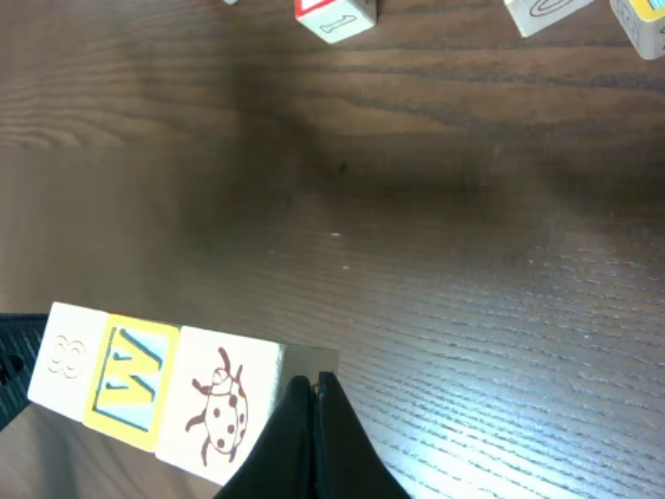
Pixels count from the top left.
What distance along the pointing axis separates the jaws from the block @ (661, 22)? I need it in centimetres.
~7.9 cm

Looking at the image, is the block @ (661, 22) situated on the gripper's left or right?
Right

wrist cam: the block @ (661, 22) above or below the jaws' center line, how far
I need it in centimetres.
7.7 cm up

